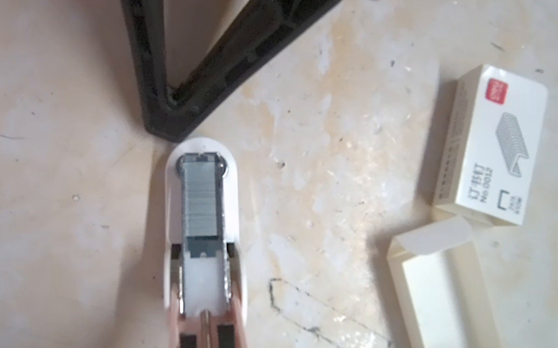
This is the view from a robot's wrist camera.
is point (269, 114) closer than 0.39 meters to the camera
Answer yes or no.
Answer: yes
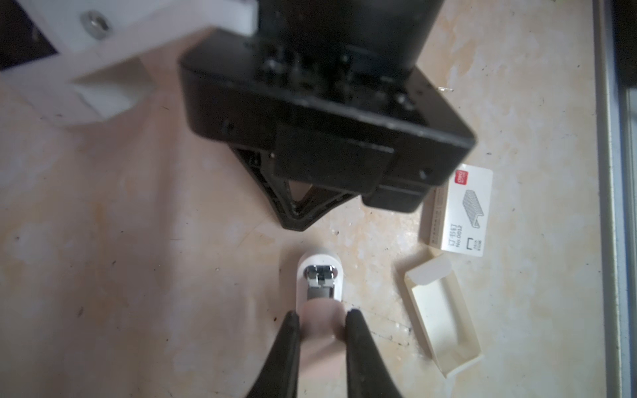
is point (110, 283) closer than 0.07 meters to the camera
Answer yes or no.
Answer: no
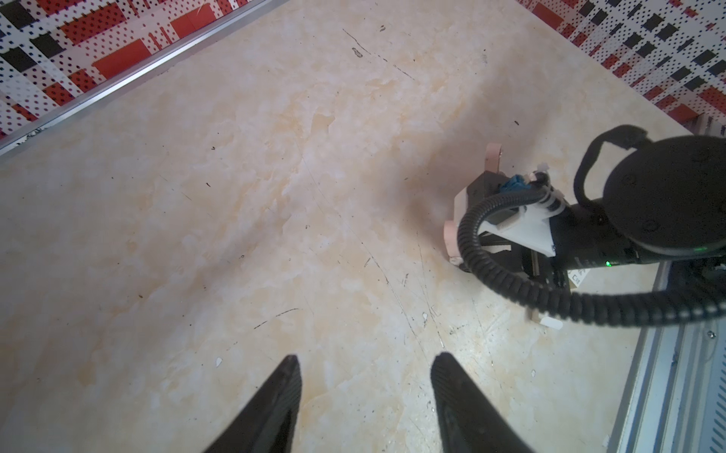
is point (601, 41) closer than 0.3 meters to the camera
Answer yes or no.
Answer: no
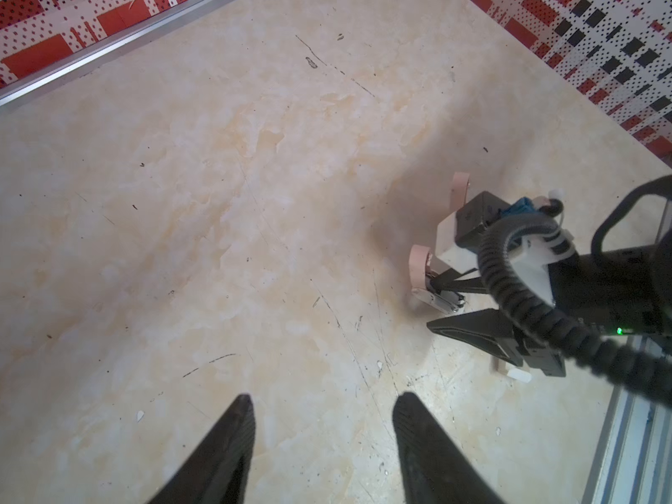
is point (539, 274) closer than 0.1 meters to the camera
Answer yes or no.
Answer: no
